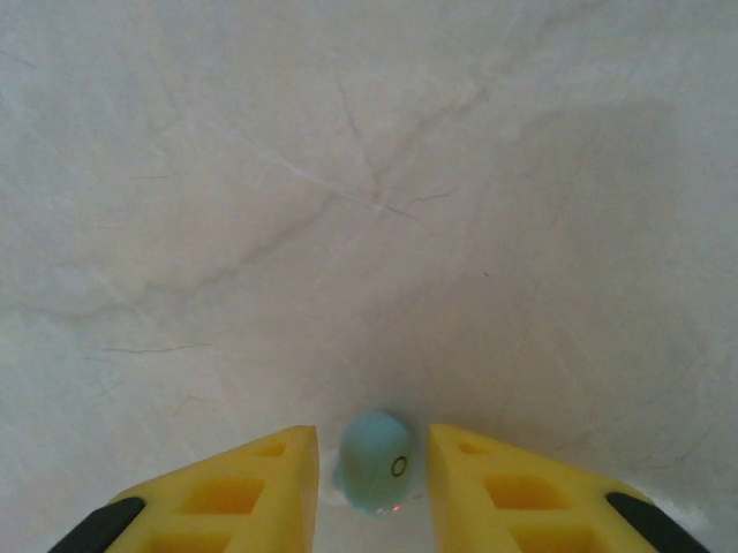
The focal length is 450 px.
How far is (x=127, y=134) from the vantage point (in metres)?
0.11

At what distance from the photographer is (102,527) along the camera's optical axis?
0.187 ft

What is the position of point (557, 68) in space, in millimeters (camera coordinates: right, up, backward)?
(32, 35, -75)

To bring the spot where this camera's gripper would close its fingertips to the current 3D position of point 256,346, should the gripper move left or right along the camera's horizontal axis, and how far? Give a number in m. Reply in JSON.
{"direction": "left", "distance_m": 0.028}

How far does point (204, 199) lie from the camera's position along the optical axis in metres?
0.11

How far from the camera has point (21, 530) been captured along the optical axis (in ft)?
0.58

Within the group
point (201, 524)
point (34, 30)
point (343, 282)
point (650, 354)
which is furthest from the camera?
point (34, 30)

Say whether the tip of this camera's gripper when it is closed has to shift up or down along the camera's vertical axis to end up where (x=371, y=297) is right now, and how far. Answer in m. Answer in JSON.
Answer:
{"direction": "up", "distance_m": 0.031}

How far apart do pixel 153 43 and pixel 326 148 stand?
0.05m

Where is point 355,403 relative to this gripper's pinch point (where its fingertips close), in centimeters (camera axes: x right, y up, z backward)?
(-0.3, 0.6, -1.1)

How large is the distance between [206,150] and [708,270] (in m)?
0.10

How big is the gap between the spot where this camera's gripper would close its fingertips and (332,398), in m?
0.02

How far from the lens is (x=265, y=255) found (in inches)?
4.13

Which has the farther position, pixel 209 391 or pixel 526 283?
pixel 209 391

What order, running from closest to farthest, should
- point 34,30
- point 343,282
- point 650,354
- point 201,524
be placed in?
1. point 201,524
2. point 650,354
3. point 343,282
4. point 34,30

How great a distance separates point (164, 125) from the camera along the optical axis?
109 millimetres

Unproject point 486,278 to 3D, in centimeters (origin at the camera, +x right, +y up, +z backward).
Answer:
(2.3, 0.0, -8.7)

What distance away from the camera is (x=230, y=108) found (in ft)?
0.33

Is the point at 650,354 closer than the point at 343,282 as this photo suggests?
Yes

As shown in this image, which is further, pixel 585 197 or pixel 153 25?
pixel 153 25

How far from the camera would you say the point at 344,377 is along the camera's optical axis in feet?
0.34

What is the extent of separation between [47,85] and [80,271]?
0.05 m

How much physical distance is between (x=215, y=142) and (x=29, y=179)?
70 millimetres

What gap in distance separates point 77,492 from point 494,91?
181 mm

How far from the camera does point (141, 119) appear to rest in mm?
111

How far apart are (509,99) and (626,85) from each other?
18mm

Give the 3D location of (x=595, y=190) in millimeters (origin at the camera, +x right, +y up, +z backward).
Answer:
(39, 15, -76)
